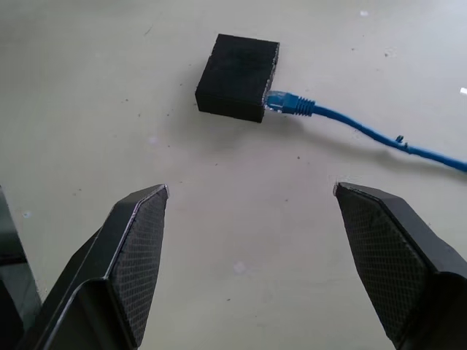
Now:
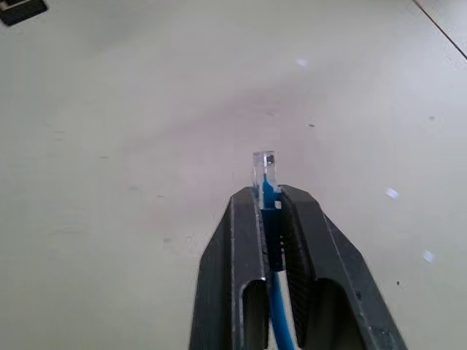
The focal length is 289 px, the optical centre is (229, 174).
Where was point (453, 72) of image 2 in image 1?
out of view
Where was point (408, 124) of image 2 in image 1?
out of view
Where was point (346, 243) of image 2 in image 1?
on the gripper
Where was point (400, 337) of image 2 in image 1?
on the gripper
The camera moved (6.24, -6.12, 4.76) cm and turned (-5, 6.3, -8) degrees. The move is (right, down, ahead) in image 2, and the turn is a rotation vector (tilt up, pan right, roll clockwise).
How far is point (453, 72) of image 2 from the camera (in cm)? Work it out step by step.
Same point in image 1: out of view, so can't triangulate
Depth ≈ 19.1 cm
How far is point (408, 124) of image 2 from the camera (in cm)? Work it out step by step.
Same point in image 1: out of view, so can't triangulate
Depth ≈ 17.6 cm
